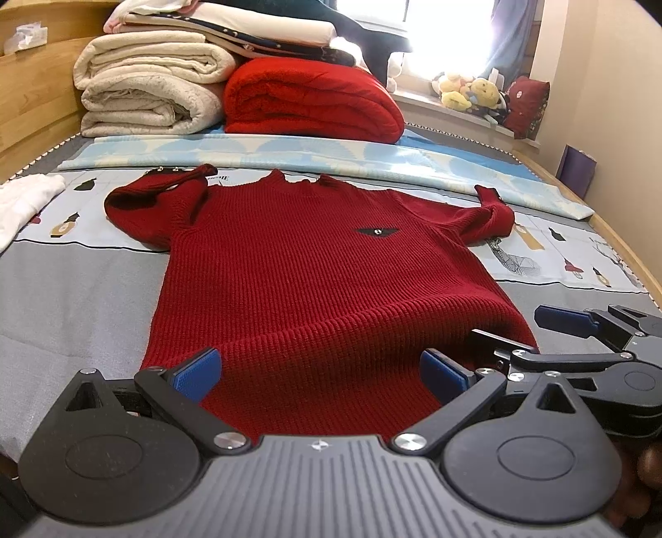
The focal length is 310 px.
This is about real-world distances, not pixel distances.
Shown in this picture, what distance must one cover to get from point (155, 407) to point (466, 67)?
2.01 m

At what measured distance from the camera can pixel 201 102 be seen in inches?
28.40

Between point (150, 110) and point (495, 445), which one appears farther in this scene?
point (150, 110)

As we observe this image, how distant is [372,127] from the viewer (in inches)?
32.80

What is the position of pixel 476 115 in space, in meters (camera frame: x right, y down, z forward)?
(0.779, -0.830, 1.266)

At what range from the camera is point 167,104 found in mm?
730

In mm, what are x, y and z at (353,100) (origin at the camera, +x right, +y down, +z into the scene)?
(85, -520, 790)

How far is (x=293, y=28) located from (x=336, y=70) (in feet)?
0.70

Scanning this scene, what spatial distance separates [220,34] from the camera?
69.8cm

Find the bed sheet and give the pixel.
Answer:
(62,298)

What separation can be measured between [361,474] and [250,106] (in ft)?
3.11

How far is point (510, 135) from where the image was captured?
125.8cm

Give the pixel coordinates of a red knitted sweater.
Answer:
(298,265)

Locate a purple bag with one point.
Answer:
[579, 170]

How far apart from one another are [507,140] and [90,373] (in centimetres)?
173.9

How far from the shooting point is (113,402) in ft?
0.22

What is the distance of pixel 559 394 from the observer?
7.0 cm

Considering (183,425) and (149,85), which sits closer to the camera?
(183,425)

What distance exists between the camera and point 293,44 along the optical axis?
762 millimetres

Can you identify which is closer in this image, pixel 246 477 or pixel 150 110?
pixel 246 477
